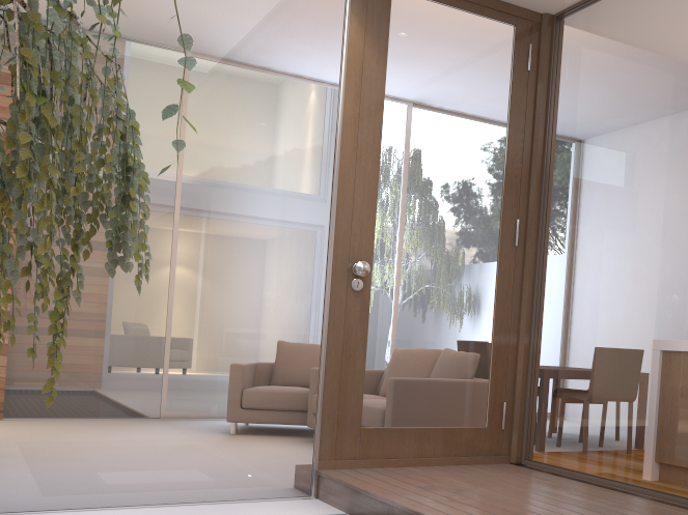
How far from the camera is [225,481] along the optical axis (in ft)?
13.4

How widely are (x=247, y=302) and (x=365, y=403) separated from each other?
76 centimetres

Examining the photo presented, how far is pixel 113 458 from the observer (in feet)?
12.9

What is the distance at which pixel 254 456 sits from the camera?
4132 millimetres

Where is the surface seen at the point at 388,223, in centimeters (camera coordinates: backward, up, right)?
(-444, 17, 22)

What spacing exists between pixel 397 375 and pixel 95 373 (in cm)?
135

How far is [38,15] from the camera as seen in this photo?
156 cm

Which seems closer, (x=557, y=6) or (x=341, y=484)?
(x=341, y=484)

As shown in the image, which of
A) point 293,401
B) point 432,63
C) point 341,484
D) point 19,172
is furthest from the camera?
point 432,63

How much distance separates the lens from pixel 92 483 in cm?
389

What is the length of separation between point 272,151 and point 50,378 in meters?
2.42

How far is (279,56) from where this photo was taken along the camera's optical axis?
4.30 meters

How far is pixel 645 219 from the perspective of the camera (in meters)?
3.87

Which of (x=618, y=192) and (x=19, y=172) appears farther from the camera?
(x=618, y=192)

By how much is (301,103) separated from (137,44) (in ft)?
2.33

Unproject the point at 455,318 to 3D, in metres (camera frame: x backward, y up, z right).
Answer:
(-4.54, -0.31, 0.57)

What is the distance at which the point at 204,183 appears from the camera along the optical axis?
13.6 feet

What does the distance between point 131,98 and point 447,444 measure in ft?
7.12

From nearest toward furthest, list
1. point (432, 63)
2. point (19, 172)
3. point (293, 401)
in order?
point (19, 172) < point (293, 401) < point (432, 63)

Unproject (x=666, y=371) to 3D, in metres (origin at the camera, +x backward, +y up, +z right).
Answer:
(-3.60, -0.49, 1.39)

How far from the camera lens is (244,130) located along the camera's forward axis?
13.8 feet

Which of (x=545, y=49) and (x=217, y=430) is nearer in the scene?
(x=217, y=430)

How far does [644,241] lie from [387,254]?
1.28 metres
